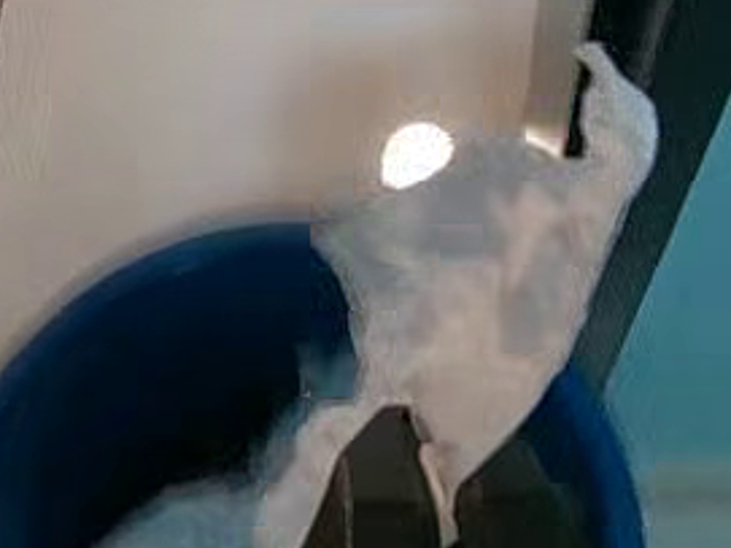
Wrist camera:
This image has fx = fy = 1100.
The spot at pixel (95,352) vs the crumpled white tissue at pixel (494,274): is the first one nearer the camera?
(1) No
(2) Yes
(1)
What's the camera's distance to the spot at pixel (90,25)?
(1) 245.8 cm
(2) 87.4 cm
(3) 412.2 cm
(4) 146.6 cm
(2)
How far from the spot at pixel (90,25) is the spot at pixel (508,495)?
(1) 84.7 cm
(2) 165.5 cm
(1)
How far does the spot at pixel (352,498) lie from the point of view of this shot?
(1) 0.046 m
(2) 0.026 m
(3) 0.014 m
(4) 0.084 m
(4)
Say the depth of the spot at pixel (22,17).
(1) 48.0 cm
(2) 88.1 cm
(2)
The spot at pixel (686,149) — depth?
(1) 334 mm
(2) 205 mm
(1)
